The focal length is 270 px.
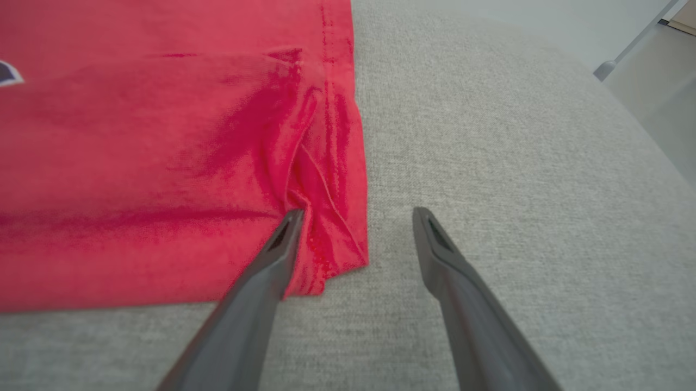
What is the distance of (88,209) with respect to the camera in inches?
3.29

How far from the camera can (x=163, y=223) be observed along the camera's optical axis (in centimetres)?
8.9

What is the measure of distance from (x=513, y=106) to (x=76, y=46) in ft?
0.797

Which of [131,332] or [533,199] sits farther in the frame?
[533,199]

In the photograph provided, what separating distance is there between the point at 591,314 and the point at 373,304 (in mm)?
92

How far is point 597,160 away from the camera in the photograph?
166 millimetres

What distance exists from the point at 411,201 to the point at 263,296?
0.072 metres

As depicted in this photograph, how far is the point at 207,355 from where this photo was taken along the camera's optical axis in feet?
0.178

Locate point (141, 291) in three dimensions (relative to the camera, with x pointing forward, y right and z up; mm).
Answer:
(78, -62, -29)

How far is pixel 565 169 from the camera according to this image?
0.151 metres

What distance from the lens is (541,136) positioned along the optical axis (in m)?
0.164

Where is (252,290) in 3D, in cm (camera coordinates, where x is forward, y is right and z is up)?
(6.9, -2.5, -2.5)

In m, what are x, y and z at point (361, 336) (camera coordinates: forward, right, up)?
(0.086, 0.004, -0.045)

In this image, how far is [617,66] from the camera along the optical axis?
0.664 metres

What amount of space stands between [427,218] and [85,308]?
0.361 ft

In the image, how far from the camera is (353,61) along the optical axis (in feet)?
0.494

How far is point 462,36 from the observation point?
225 millimetres

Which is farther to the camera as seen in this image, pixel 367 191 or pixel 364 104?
pixel 364 104

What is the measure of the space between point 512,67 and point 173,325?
26.8 cm

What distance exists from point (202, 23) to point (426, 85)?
0.133 m

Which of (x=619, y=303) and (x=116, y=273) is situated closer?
(x=116, y=273)
